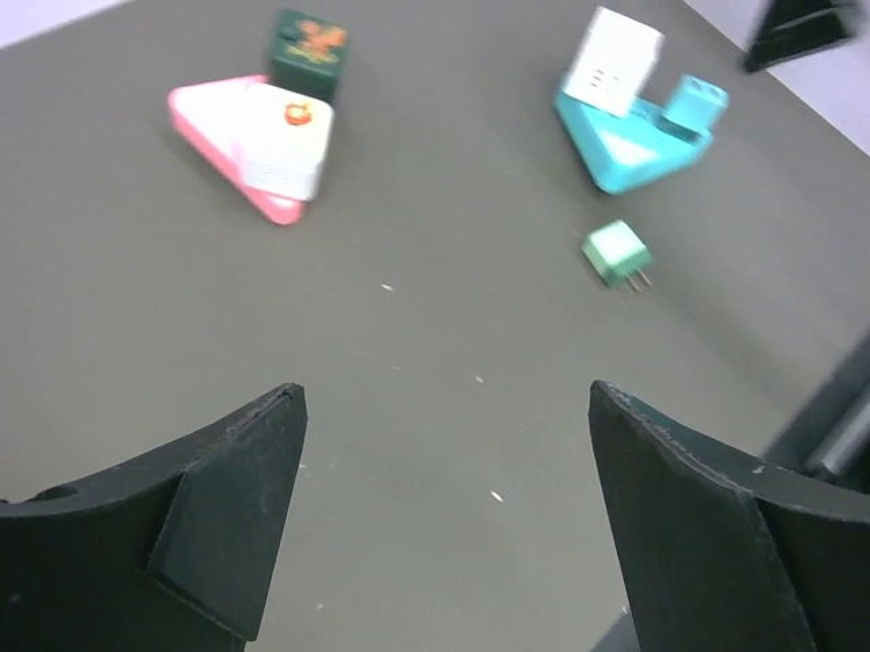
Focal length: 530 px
Q1. how far to the pink triangular board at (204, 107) from the fingertips
A1. 38.9 cm

Q2. Relative to my fingertips, how far to the side is the white socket cube at (282, 125)?
A2. left: 11.7 cm

Q3. In this image, how far are the gripper's fingertips from the dark green block at (306, 46)?
A3. 36.7 cm

Q4. How far forward must the end effector still travel before its fingertips come level with the white socket cube at (282, 125)?
A4. 26.9 cm

